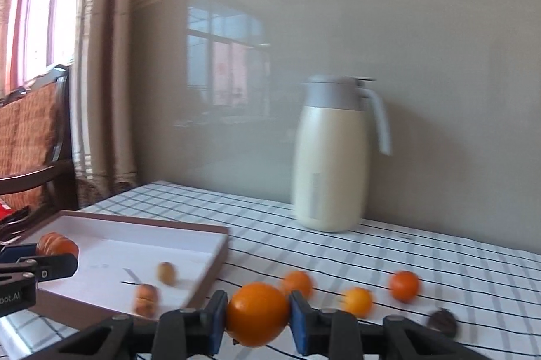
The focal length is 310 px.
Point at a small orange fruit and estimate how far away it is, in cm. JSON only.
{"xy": [257, 310], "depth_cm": 12.6}
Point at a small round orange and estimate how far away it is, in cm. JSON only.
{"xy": [404, 282], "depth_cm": 34.4}
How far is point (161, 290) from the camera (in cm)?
37.4
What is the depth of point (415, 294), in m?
0.340
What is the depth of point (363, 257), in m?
0.464
